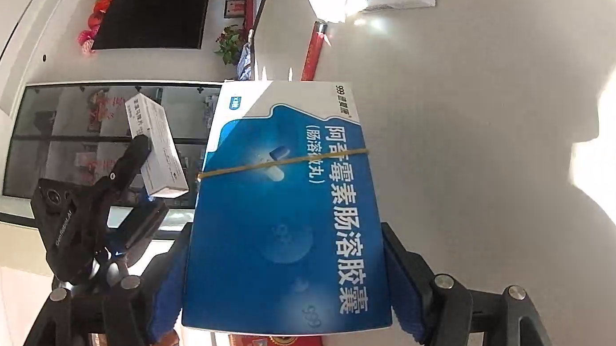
estimated width of the blue box = 7.6 centimeters
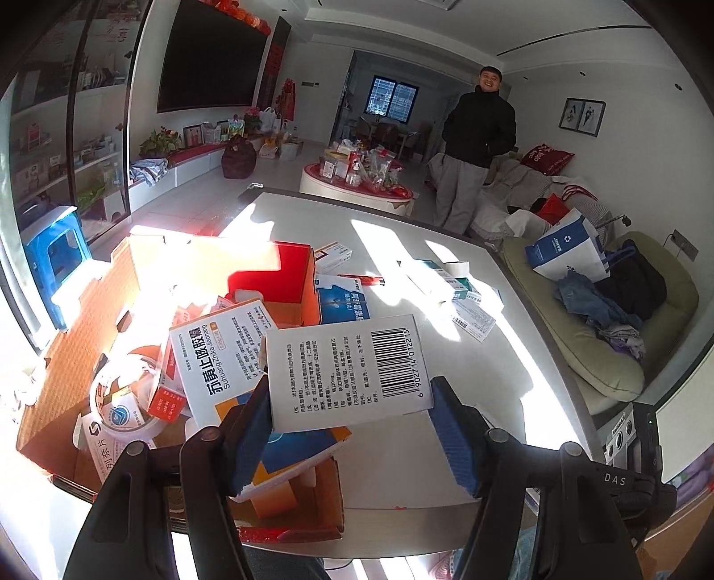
estimated width of the barcode = 1.4 centimeters
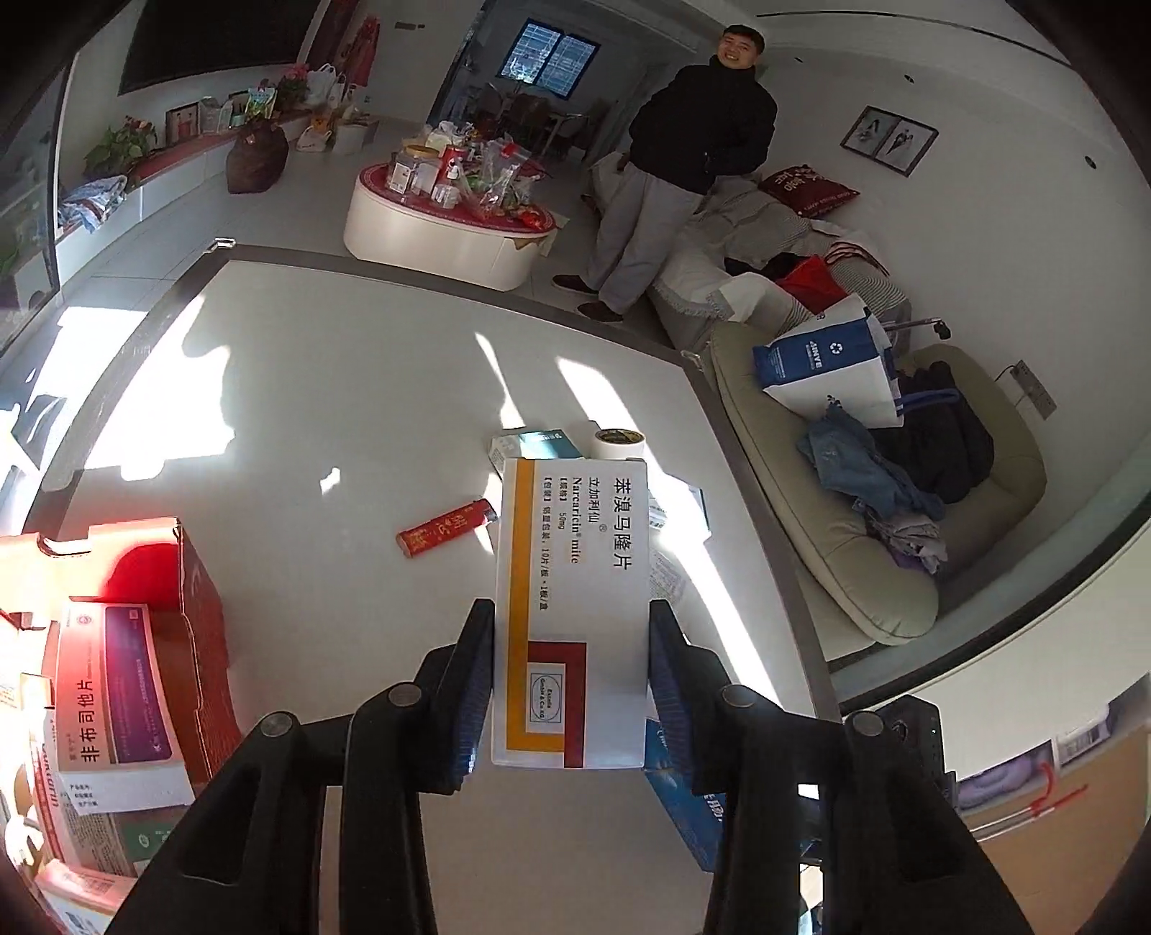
estimated width of the white box = 4.0 centimeters
